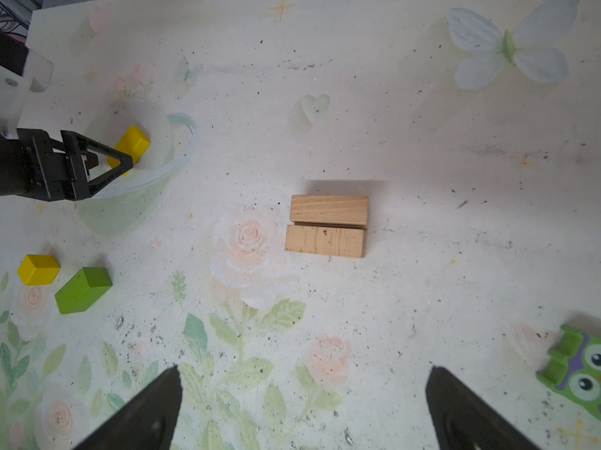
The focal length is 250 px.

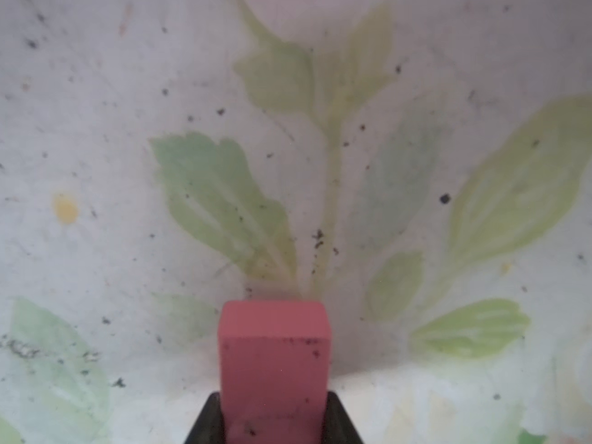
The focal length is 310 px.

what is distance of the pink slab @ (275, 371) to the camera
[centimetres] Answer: ~7.6 centimetres.
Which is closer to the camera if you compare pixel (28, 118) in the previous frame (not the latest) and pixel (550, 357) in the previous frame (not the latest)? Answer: Pixel (550, 357) in the previous frame (not the latest).
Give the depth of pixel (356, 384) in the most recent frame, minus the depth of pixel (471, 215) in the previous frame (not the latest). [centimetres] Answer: -11.9 centimetres.
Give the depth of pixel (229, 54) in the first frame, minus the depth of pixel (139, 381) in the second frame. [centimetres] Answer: 23.9 centimetres.
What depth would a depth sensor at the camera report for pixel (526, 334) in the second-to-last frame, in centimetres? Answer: ~20.3 centimetres.
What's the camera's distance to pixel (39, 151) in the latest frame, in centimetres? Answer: ~7.9 centimetres.
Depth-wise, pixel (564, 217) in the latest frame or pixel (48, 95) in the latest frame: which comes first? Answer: Pixel (48, 95) in the latest frame.
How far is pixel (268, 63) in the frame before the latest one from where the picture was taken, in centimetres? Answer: ~32.1 centimetres.
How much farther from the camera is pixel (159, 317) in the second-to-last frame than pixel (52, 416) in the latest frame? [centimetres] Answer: 21.5 centimetres.
